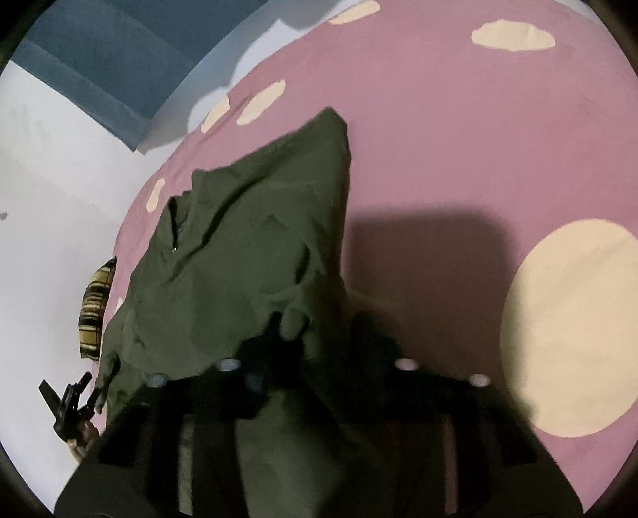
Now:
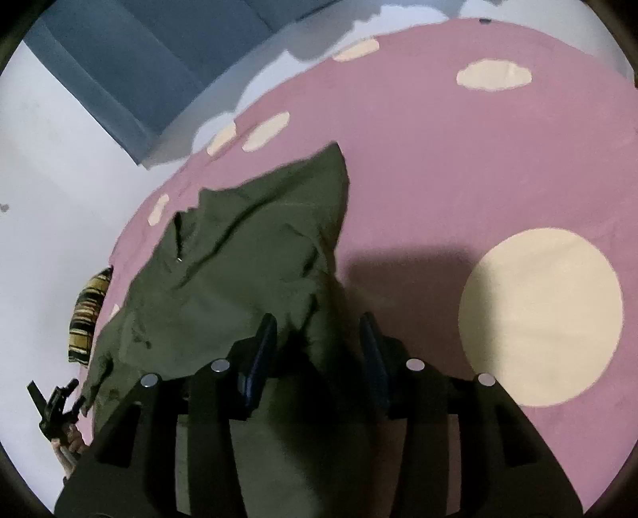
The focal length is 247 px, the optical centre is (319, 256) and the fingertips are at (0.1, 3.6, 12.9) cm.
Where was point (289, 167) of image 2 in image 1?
[281, 140]
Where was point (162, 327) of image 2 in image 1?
[157, 326]
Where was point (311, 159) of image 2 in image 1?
[302, 129]
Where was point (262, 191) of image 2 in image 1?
[252, 168]
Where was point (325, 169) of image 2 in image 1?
[319, 139]
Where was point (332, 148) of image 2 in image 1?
[326, 115]
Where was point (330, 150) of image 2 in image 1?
[324, 117]
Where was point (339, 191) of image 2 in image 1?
[336, 165]
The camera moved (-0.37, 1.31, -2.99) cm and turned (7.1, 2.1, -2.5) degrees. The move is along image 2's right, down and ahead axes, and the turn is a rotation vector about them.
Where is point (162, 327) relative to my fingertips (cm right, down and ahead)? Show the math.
In image 1: (157, 326)
Lens distortion: significant, but it mostly cancels in the depth
With the camera's turn undone = (157, 326) rotated by (-7.1, -2.1, 2.5) degrees = (132, 355)
Shift in x = 132 - 162 = -30 px
Pixels from centre = 132 - 319 = -187 px
Depth = (focal length * move right - pixels from centre * move ahead) / shift = (247 * (-0.37) - (-187) * (-2.99)) / (-30) = (-91.39 - 559.13) / (-30) = -650.52 / (-30) = 21.7 cm
Right of the camera ≈ -16.9 cm
Down from the camera ≈ 7.6 cm
From the fingertips = (right, down, depth) - fingertips = (-16.9, 7.6, 21.7) - (0.1, 3.6, 12.9) = (-17.0, 4.0, 8.8) cm
Between the fingers? no
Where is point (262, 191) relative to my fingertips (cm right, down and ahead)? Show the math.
In image 1: (252, 168)
Lens distortion: too large to triangulate
Depth by eye ≈ 25.2 cm
Right of the camera ≈ -6.0 cm
Down from the camera ≈ -7.0 cm
From the fingertips = (right, down, depth) - fingertips = (-6.0, -7.0, 25.2) - (0.1, 3.6, 12.9) = (-6.1, -10.6, 12.3) cm
Between the fingers? no
